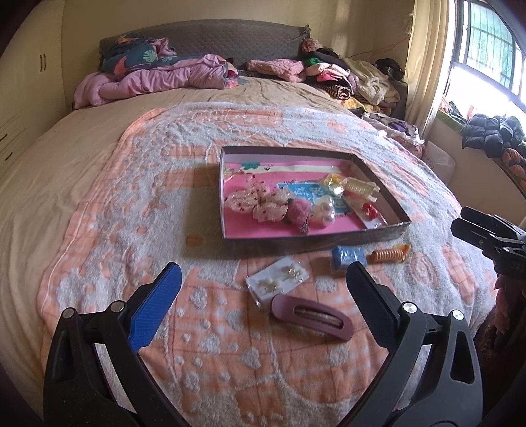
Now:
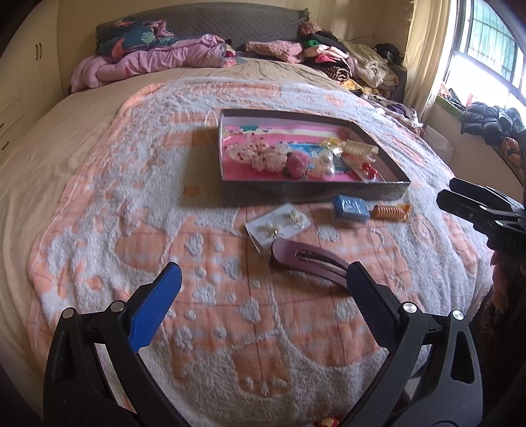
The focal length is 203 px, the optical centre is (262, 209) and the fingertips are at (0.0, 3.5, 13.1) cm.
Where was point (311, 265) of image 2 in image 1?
[308, 319]
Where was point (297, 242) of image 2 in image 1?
[295, 297]
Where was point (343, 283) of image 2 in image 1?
[336, 332]
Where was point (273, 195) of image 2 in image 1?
[273, 246]
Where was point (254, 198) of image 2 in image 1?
[255, 249]
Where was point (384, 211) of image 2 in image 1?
[382, 255]
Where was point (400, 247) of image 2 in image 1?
[396, 289]
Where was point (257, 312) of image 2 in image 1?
[257, 359]
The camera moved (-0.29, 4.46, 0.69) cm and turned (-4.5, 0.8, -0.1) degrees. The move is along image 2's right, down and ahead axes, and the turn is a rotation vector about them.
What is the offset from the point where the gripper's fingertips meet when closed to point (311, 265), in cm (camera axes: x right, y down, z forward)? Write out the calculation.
Match in image 1: (308, 319)
Lens distortion: too large to triangulate
Depth by eye ≈ 18.3 cm
Right of the camera ≈ 4.7 cm
Down from the camera ≈ 5.3 cm
From the fingertips = (right, down, depth) - fingertips = (4.7, 5.3, 18.3) - (0.0, 3.5, 13.1) = (4.7, 1.8, 5.2) cm
Between the fingers? no
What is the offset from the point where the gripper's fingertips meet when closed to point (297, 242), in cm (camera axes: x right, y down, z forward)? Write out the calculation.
Match in image 1: (295, 297)
Lens distortion: too large to triangulate
Depth by eye ≈ 19.8 cm
Right of the camera = (x - centre x) * depth / focal length = (297 - 262) * 19.8 / 203 = 3.4 cm
Down from the camera = (y - centre y) * depth / focal length = (242 - 209) * 19.8 / 203 = 3.2 cm
From the fingertips = (right, down, depth) - fingertips = (3.4, 3.2, 19.8) - (0.0, 3.5, 13.1) = (3.4, -0.3, 6.7) cm
Between the fingers? no
